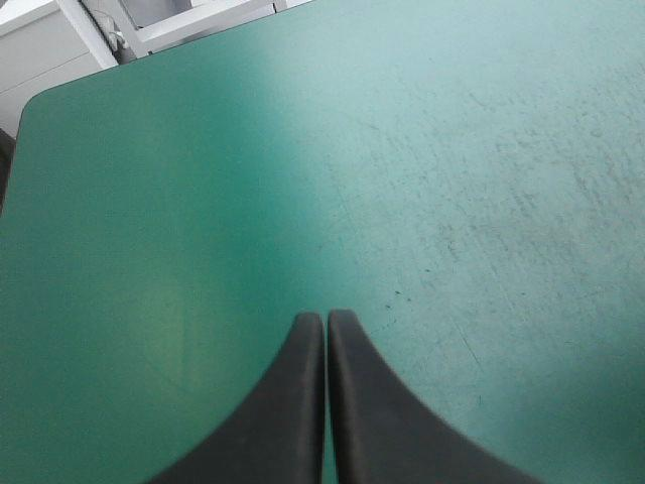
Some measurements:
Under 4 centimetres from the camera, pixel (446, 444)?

No

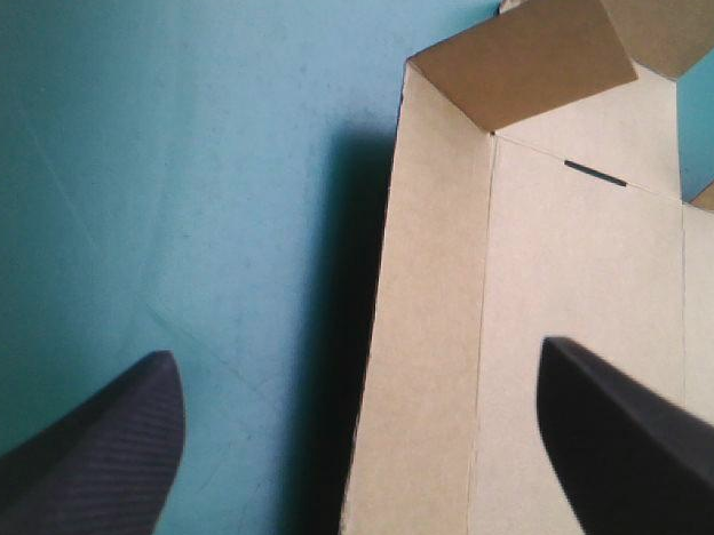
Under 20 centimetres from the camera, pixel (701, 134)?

No

